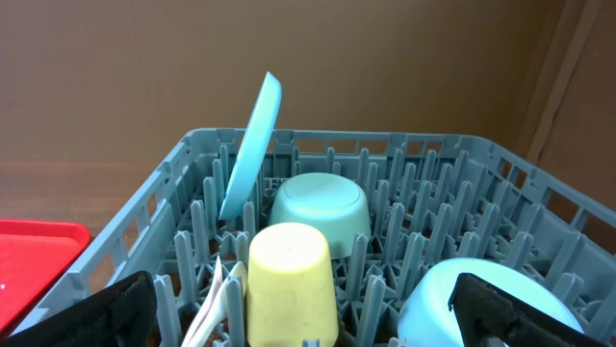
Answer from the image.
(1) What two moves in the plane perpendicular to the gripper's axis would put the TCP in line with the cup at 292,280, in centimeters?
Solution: Left by 0.9 cm, then down by 7.8 cm
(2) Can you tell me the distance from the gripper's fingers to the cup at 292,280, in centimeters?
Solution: About 11.6 cm
